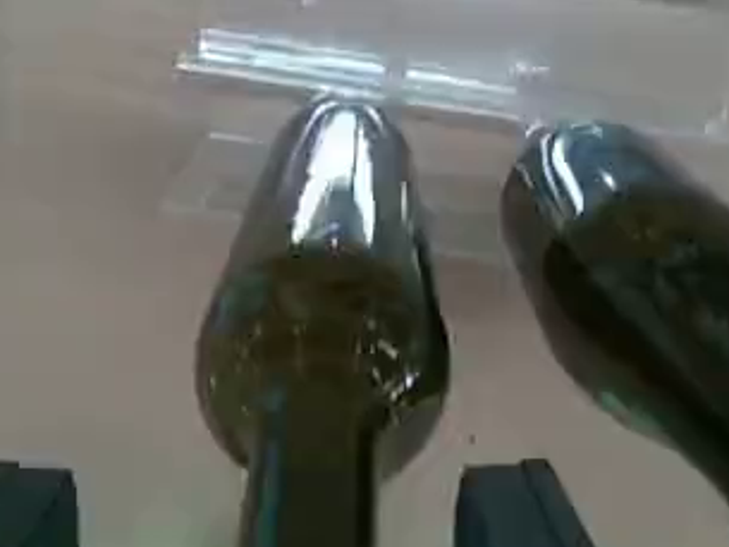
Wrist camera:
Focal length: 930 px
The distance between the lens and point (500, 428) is 66 cm.
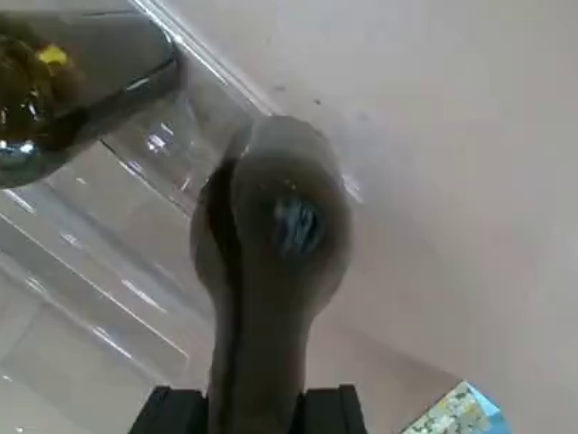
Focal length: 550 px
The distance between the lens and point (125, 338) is 53 cm.
